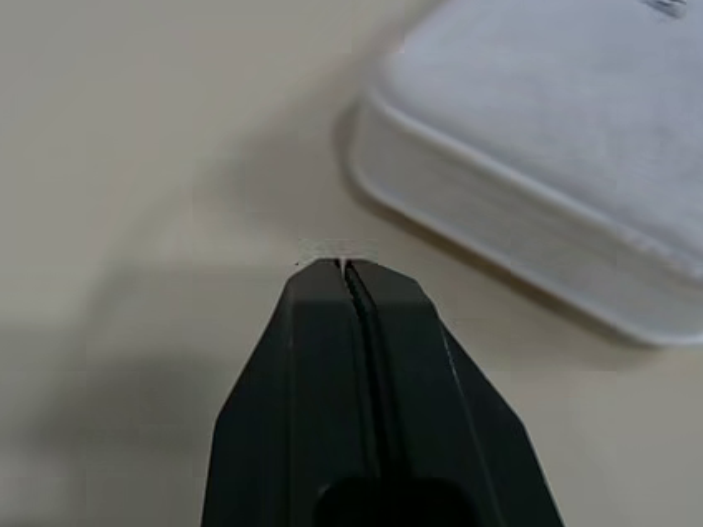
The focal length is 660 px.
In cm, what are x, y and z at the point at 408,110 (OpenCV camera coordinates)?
(1.1, -3.1, 13.1)

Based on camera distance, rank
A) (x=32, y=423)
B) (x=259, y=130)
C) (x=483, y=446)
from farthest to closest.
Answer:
(x=259, y=130), (x=32, y=423), (x=483, y=446)

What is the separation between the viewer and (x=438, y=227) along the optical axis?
0.481 ft

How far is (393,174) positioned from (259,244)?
3.3 cm

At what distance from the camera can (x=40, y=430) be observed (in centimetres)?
11.4

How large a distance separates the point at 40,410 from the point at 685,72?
14.8 centimetres

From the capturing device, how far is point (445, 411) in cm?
6.4

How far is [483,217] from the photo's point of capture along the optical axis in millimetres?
137

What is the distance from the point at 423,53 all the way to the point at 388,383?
0.304 feet

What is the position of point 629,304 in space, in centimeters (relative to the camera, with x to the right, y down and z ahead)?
(5.4, 0.8, 13.2)

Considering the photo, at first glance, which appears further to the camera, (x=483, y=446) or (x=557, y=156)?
(x=557, y=156)

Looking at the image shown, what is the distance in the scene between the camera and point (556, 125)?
0.128 metres

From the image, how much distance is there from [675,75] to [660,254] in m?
0.047

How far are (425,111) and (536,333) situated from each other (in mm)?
51

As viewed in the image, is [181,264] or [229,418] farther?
[181,264]

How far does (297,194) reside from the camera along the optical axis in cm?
15.4

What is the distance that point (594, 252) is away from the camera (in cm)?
12.7

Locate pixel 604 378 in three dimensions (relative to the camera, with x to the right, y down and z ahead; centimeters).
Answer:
(5.0, 2.3, 13.4)

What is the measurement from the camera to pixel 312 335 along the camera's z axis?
0.233 ft

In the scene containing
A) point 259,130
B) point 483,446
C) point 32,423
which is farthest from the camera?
point 259,130

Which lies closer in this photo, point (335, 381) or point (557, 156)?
point (335, 381)

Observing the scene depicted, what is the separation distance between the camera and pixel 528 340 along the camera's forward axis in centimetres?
13.8

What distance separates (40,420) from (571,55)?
5.10 inches
